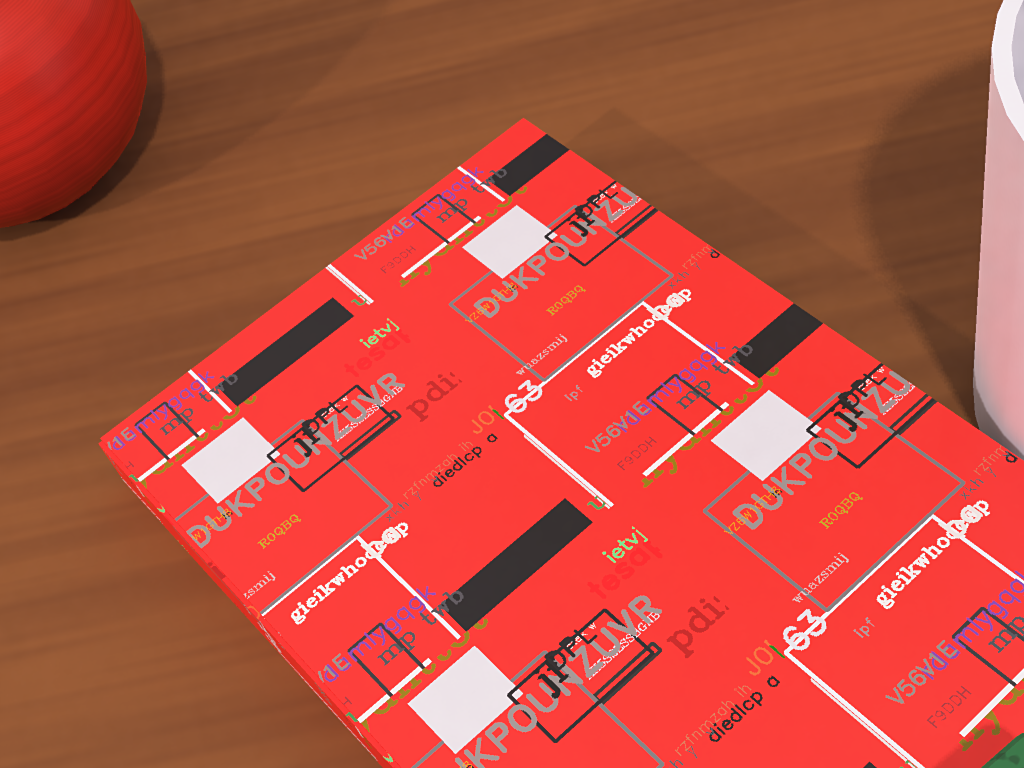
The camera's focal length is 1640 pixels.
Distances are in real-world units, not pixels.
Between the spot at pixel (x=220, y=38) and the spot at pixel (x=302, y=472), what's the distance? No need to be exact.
16 cm

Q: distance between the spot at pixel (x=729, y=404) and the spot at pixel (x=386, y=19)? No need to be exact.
17 cm

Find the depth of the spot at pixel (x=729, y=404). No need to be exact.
32 cm

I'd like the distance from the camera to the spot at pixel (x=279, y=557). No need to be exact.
32 cm

